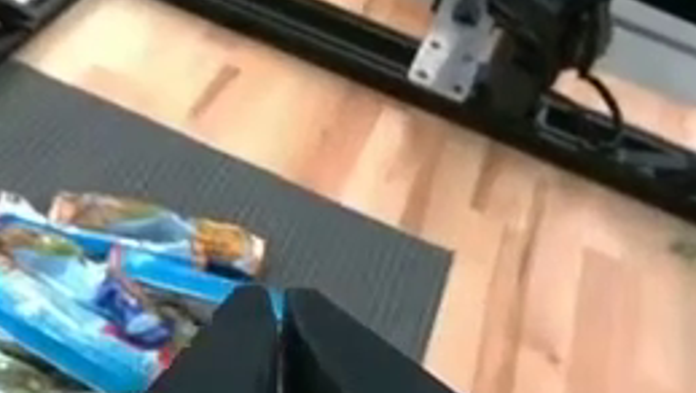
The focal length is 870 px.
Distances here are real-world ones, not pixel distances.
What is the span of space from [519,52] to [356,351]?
648 mm

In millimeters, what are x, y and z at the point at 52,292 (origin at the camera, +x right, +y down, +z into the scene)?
(-157, 51, 445)

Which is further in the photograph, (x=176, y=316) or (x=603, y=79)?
(x=603, y=79)

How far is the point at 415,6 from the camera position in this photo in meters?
0.863

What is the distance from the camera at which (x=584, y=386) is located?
0.578 m

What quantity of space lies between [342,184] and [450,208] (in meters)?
0.082

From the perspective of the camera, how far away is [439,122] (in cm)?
73.7

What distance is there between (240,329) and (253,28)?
67.4cm

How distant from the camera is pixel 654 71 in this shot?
8.602 feet

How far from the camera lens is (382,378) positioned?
0.081 meters

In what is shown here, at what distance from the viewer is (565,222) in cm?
69.3

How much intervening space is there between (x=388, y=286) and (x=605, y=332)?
152 mm

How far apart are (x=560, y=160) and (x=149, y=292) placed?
397mm

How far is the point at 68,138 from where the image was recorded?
584 millimetres

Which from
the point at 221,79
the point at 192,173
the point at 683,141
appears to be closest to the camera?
the point at 192,173

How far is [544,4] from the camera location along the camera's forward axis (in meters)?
0.659

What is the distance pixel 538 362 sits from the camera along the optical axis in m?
0.580

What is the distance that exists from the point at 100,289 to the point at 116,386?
2.31 inches

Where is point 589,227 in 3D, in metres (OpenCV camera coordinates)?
(0.177, 0.023, 0.696)

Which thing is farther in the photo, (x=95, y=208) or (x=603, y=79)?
(x=603, y=79)

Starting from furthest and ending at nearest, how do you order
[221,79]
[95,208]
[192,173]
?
[221,79] > [192,173] > [95,208]

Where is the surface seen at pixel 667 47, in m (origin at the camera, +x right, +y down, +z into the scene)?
(0.928, -0.445, 2.759)

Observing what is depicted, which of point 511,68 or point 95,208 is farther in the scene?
point 511,68
